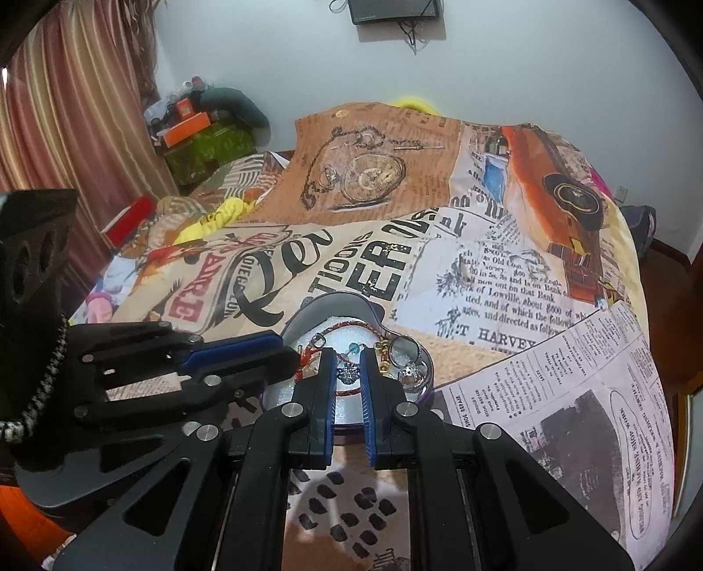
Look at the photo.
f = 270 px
<question>how far behind the point at (197,367), depth-wise, is the point at (170,96)?</question>
<answer>I'd say 1008 mm.</answer>
<question>What's the camera's distance to the point at (152,276)?</question>
<answer>314 mm, roughly.</answer>
<question>Quick one: depth of the point at (173,316)?</question>
<answer>Roughly 251 mm.</answer>
<question>From the point at (557,383), how far is the point at (190,103)?</question>
<answer>About 1698 mm, straight-line.</answer>
<question>The point at (557,383) nearer to the lens than the point at (171,428)? Reply YES or NO.</question>
<answer>NO</answer>
<question>depth from camera for the point at (190,103)</question>
<answer>Its depth is about 1032 mm.</answer>
